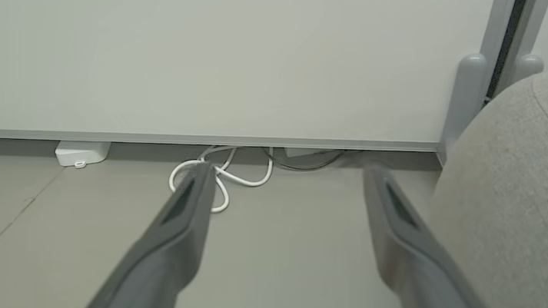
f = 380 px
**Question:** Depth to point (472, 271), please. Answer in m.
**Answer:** approx. 0.253 m

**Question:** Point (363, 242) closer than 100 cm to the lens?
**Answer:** yep

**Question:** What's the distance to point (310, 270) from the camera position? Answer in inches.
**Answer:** approx. 21.6 in

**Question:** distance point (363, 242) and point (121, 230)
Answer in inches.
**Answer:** approx. 15.6 in

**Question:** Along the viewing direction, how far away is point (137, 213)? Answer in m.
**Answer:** approx. 0.662 m

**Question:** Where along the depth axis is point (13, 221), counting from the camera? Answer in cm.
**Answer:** approx. 66.0 cm

